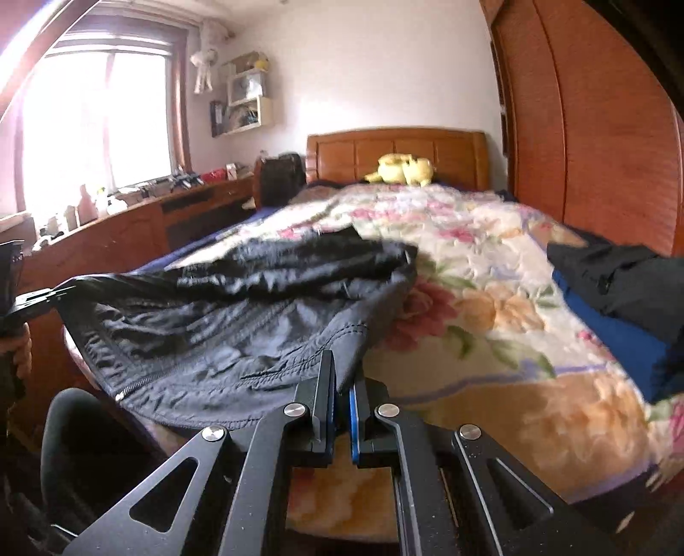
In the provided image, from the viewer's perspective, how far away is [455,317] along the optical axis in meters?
0.367

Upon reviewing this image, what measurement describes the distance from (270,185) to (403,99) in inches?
48.34

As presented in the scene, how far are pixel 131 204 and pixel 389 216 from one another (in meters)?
1.518

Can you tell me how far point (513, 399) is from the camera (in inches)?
8.75

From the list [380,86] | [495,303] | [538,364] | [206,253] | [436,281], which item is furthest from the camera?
[380,86]

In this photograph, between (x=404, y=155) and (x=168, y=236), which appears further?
(x=404, y=155)

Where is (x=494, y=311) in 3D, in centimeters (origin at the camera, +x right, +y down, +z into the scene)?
(23.5, 3.5, 36.9)

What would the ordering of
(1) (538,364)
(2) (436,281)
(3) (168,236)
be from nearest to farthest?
1. (1) (538,364)
2. (2) (436,281)
3. (3) (168,236)

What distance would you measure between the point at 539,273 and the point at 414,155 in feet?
5.174

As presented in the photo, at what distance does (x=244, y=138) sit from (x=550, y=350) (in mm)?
2563

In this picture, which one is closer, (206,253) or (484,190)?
(206,253)

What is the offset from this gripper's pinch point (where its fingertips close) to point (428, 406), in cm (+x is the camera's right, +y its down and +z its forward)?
(8.3, 7.9, 10.8)

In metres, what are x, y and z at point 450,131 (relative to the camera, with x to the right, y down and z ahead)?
(0.796, -1.164, 1.628)

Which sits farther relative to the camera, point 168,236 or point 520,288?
point 168,236

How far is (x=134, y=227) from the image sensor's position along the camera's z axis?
3.321ft

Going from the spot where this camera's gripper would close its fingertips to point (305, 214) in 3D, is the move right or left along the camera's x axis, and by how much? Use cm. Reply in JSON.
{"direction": "left", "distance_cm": 18.0}

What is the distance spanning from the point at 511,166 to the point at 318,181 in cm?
132.9

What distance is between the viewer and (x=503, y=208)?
0.877 meters

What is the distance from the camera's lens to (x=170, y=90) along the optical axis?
4.321ft

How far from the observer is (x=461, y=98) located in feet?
4.974

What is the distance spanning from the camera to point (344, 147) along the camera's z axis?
185.9 centimetres

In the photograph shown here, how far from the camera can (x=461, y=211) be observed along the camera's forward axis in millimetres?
1095

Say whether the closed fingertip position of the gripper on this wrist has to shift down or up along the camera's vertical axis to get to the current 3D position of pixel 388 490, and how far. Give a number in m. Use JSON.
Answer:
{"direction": "down", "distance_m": 0.118}

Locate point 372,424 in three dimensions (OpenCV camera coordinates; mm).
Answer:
(9, 41, 74)

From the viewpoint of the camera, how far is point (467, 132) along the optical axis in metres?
1.599

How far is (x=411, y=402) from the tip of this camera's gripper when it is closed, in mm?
153

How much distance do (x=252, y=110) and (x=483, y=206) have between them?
1.899 m
